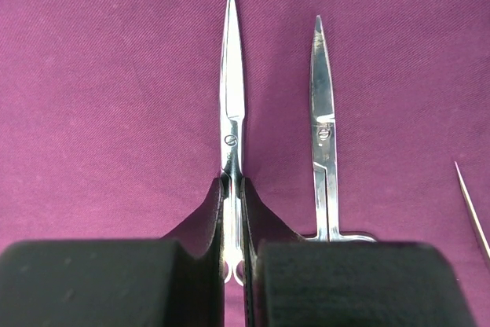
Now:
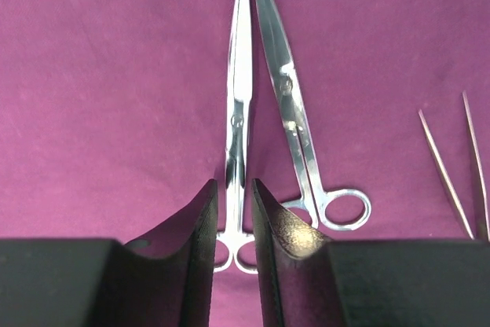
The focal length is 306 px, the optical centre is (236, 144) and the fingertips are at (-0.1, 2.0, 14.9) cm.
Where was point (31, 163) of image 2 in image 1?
[73, 182]
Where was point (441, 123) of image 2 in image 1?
[477, 174]
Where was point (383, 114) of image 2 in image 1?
[418, 161]
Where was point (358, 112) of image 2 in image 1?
[392, 158]
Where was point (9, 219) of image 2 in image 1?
[47, 231]
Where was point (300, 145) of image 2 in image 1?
[324, 185]
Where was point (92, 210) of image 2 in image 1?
[124, 229]
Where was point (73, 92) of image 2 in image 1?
[118, 122]
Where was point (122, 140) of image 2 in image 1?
[159, 168]
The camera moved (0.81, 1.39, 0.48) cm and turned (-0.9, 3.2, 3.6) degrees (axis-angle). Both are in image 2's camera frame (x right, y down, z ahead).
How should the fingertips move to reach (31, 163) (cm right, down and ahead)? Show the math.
Same point in image 1: (73, 182)
Lens distortion: small
With the camera's turn undone = (73, 182) rotated by (0.9, -3.2, -3.6) degrees = (53, 189)
Shift in y = 189 - 163 = 26 px
Pixels from centre = 189 - 144 = 45 px
Depth = (focal length * move down - pixels from centre * move ahead) / shift = (306 * 1.39 - 45 * 0.48) / 26 = (425.34 - 21.6) / 26 = 403.74 / 26 = 15.5 cm
Right of the camera ≈ -10.6 cm
Down from the camera ≈ 1.0 cm
Offset = (right, down, depth) - fingertips = (-10.6, 1.0, 15.5) - (-0.1, 2.0, 14.9) = (-10.5, -1.0, 0.6) cm
Between the fingers? no
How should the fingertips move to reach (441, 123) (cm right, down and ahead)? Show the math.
Same point in image 1: (477, 174)
Lens distortion: small
With the camera's turn undone = (477, 174) rotated by (0.9, -3.2, -3.6) degrees = (451, 154)
Shift in y = 154 - 123 = 31 px
Pixels from centre = 154 - 144 = 10 px
Depth = (focal length * move down - pixels from centre * move ahead) / shift = (306 * 1.39 - 10 * 0.48) / 31 = (425.34 - 4.8) / 31 = 420.54 / 31 = 13.6 cm
Right of the camera ≈ 9.3 cm
Down from the camera ≈ -0.9 cm
Offset = (right, down, depth) - fingertips = (9.3, -0.9, 13.6) - (-0.1, 2.0, 14.9) = (9.4, -2.9, -1.3) cm
Between the fingers? no
